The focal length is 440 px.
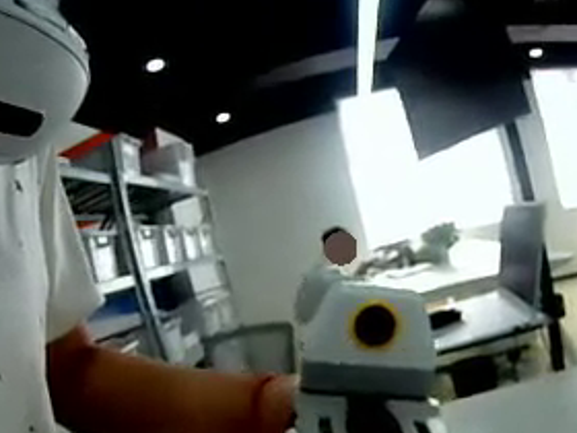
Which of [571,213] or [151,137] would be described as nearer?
[151,137]

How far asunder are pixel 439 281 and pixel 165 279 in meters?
1.891

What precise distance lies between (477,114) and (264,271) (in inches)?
152.98

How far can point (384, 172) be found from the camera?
4396mm

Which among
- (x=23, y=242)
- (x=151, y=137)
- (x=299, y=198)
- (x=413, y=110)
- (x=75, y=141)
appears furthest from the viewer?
(x=299, y=198)

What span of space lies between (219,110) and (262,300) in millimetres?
2080

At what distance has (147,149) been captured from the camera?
3.036 metres

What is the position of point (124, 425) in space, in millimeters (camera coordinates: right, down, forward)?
(-159, 174, 348)

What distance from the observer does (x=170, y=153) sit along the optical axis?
2969 mm

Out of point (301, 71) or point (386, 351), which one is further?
point (301, 71)

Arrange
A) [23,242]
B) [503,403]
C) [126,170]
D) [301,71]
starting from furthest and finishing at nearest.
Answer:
[301,71], [126,170], [503,403], [23,242]

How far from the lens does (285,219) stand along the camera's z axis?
4.600 meters

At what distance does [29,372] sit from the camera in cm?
20.6

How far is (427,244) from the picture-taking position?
3.122 metres

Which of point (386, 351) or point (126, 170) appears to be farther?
point (126, 170)

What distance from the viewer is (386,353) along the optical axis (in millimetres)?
225

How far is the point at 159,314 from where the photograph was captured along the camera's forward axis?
2.756m

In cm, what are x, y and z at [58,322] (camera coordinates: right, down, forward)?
(-20.5, 7.5, 34.0)

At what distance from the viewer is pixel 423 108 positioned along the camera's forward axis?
1176 mm

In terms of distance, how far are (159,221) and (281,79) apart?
5.783ft

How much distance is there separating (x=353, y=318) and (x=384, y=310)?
0.058ft

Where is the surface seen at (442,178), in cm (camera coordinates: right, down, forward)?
(151.6, -43.0, 425.1)

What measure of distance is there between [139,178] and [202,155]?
98.69 inches
